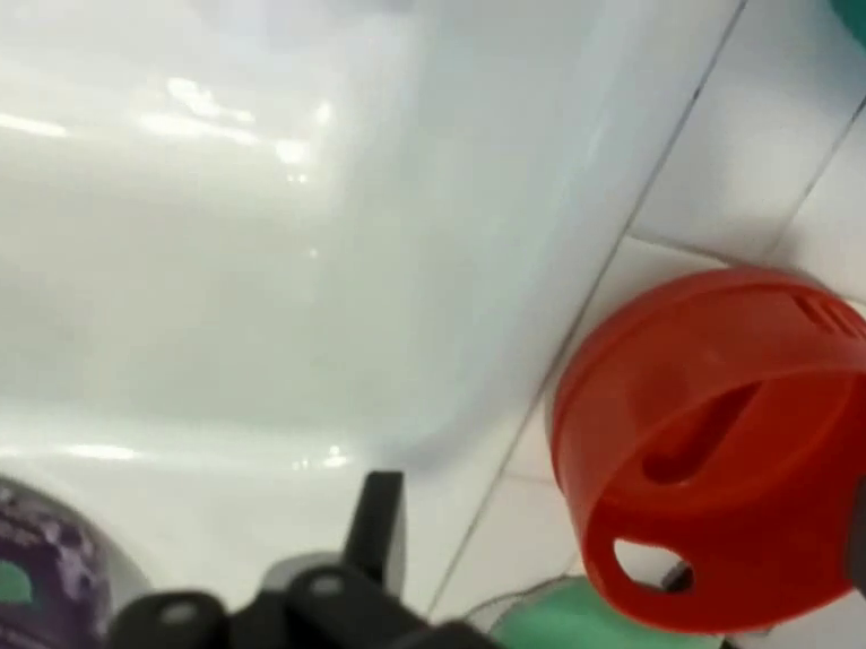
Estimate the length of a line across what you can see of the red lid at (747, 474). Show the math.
Actual size ~ 13.5 cm
Endpoints: (614, 314), (844, 592)
Size in pixels = sqrt((844 - 614)**2 + (592 - 314)**2) = 361 px
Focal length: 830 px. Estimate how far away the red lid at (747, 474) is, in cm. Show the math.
Depth = focal length * actual size / size in pixels = 830 * 13.5 / 361 = 31.0 cm
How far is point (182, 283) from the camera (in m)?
0.36
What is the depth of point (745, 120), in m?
0.25
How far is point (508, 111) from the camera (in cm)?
31.0
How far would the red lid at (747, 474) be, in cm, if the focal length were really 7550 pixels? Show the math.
Depth = focal length * actual size / size in pixels = 7550 * 13.5 / 361 = 282.3 cm
